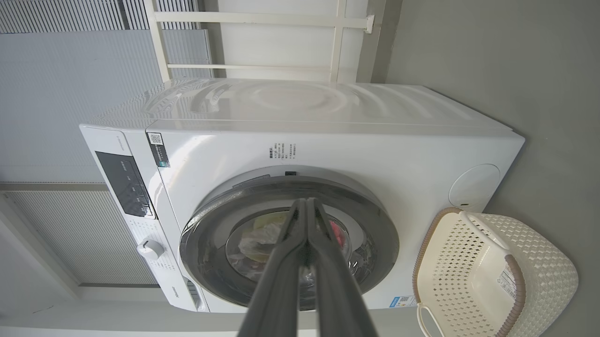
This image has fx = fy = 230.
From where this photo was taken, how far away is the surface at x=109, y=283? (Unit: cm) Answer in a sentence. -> Measured from the camera, the surface at x=109, y=283 is 185.0 cm away.
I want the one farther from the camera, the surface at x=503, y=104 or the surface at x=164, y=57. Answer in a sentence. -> Of the surface at x=503, y=104 and the surface at x=164, y=57, the one farther from the camera is the surface at x=164, y=57.
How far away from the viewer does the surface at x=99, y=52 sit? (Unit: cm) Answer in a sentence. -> The depth of the surface at x=99, y=52 is 91.0 cm.
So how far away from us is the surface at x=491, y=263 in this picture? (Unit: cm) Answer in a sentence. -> From the viewpoint of this photo, the surface at x=491, y=263 is 47.6 cm away.
